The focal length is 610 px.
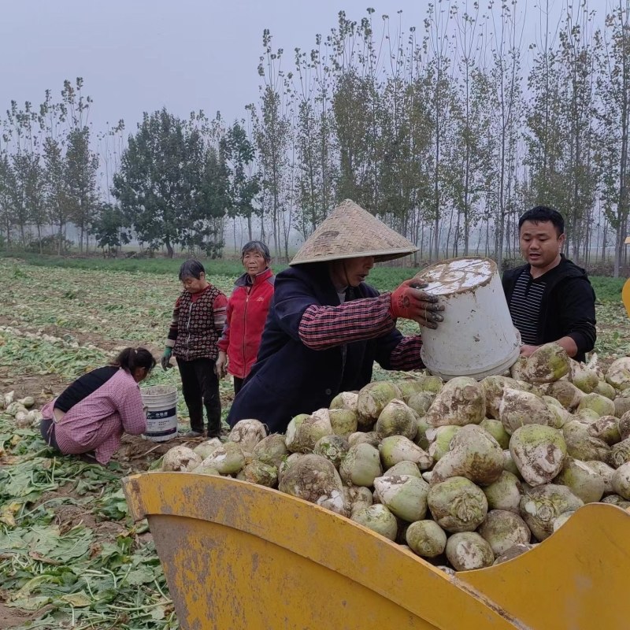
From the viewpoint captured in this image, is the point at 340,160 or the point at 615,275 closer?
the point at 615,275

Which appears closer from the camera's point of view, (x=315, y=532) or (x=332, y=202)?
(x=315, y=532)

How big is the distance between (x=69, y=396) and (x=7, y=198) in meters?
43.0

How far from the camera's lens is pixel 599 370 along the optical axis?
3143mm

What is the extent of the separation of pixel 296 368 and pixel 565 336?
1758mm

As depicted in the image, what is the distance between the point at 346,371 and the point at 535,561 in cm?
198

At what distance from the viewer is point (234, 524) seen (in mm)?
1941

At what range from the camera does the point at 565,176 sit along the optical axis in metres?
22.6

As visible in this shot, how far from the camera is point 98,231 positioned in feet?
139

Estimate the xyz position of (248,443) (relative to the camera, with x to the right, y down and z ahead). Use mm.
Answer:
(-267, 517, 2451)

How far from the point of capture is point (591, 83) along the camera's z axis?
23.2 meters

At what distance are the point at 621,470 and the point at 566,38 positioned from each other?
26.1m

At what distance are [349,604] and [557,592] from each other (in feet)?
1.91

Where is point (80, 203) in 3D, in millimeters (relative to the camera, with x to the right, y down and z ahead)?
(-16007, -7614, 41719)

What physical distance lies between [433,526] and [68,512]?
12.3ft

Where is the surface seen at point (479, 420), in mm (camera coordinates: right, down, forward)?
(595, 384, 2213)

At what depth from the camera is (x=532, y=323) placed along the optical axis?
13.3 feet

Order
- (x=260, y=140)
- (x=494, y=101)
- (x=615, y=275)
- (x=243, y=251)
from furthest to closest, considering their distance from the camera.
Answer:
(x=260, y=140) > (x=494, y=101) > (x=615, y=275) > (x=243, y=251)

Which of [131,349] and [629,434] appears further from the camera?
[131,349]

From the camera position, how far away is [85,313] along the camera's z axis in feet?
47.8

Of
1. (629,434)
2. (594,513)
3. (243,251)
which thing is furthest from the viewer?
(243,251)

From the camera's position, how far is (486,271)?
8.21ft

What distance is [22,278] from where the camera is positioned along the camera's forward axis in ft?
73.6
